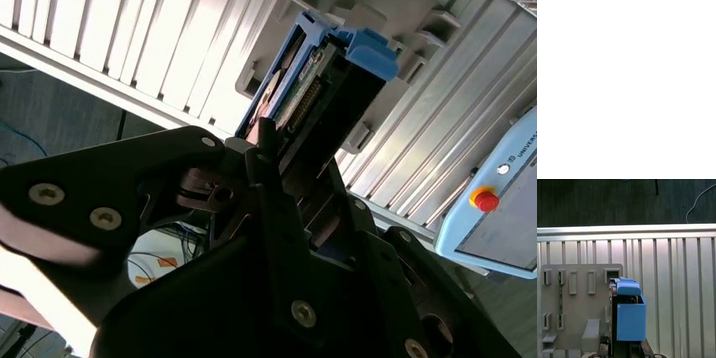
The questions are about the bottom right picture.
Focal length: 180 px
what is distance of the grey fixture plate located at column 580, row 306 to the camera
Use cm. Approximately 45.3 cm.
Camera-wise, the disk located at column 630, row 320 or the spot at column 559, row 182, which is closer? The closer one is the disk located at column 630, row 320.
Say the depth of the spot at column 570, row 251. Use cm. 46.0 cm from the camera.
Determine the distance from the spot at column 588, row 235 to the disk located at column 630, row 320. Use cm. The distance is about 38.1 cm.
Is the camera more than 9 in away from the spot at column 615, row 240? Yes
